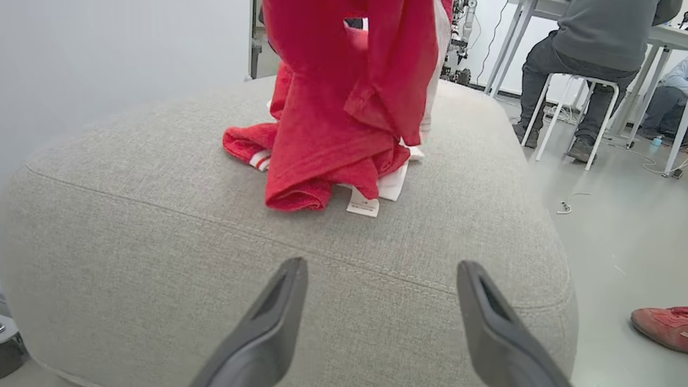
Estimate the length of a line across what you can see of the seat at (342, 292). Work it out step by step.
True size ≈ 52.3 cm
Edges: (1, 279), (577, 302)
Size in pixels = √((577 - 1)² + (302 - 279)²) = 576 px
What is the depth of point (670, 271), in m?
1.139
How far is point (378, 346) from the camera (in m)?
0.276
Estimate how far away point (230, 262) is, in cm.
28.4
